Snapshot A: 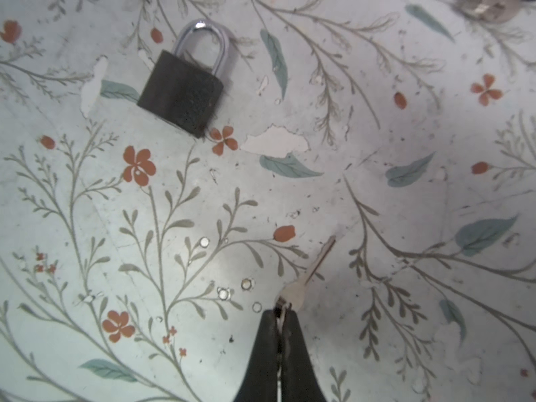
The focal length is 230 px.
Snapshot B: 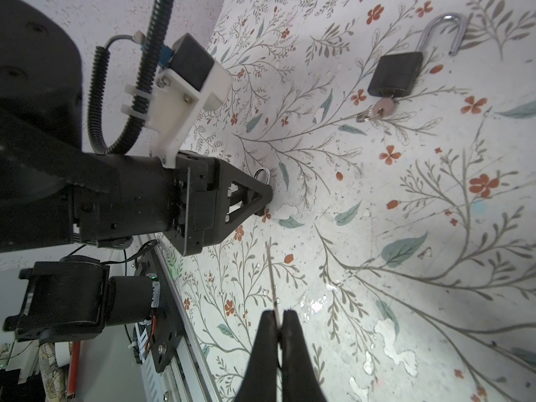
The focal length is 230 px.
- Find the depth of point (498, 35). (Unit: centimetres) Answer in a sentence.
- Point (498, 35) sits about 13.2 cm away.
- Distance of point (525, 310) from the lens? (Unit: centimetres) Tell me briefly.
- Approximately 10.4 cm.
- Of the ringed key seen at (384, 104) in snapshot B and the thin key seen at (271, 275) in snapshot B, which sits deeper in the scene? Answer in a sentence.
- The thin key, it's more distant.
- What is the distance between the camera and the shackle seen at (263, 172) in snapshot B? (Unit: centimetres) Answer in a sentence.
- Its depth is about 26.3 cm.
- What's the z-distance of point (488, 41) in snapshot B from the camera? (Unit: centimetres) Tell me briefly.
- Maybe 13.6 cm.
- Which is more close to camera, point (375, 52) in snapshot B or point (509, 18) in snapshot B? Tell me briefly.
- Point (509, 18) in snapshot B, I think.
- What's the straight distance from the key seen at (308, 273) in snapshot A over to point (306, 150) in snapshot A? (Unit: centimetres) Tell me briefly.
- Close to 5.7 cm.
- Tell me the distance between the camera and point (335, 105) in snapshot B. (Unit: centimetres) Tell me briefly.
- 21.1 cm from the camera.
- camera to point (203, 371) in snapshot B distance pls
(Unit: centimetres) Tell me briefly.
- Roughly 26.1 cm.
